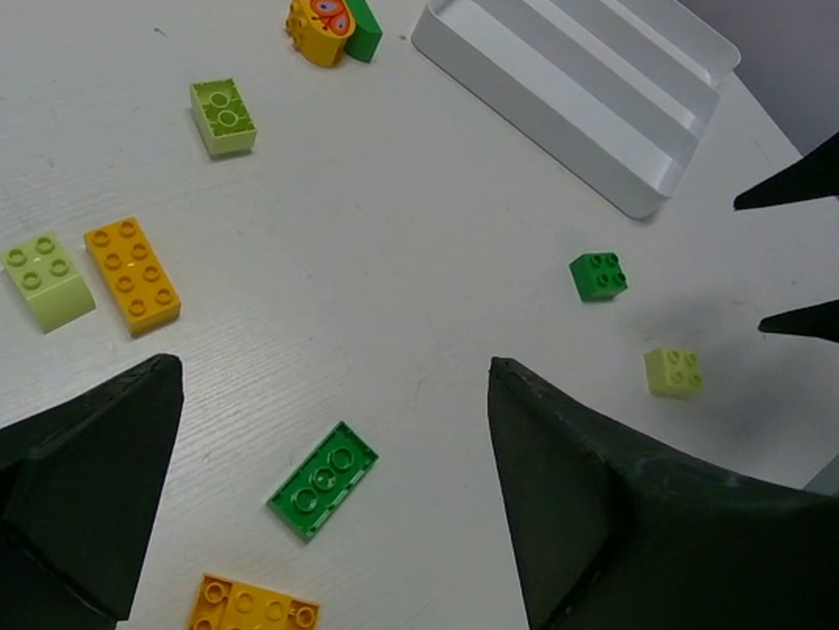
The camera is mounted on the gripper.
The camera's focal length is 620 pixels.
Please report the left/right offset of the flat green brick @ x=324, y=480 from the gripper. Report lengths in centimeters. left 1.2cm
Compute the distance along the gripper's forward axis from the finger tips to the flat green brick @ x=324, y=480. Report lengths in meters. 0.063m
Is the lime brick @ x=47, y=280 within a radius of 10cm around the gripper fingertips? no
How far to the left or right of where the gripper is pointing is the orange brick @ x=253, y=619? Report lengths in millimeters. left 45mm
